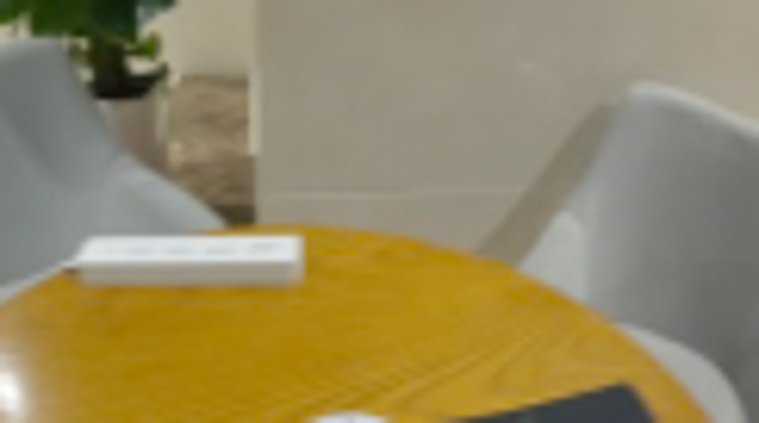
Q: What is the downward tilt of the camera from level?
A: 32°.
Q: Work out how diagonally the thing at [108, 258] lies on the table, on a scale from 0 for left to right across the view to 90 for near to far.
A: 7°.
